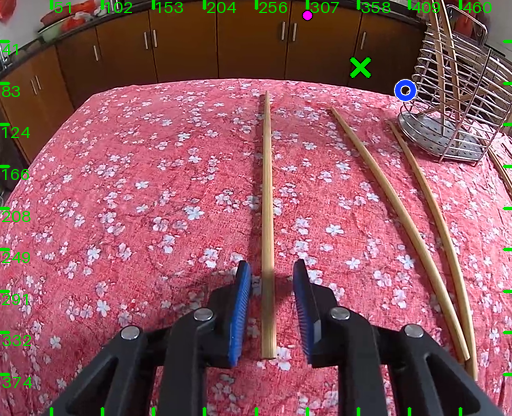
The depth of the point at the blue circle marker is 118.8 cm.
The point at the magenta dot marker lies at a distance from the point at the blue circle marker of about 77.5 cm.
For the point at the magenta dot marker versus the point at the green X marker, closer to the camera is the point at the magenta dot marker.
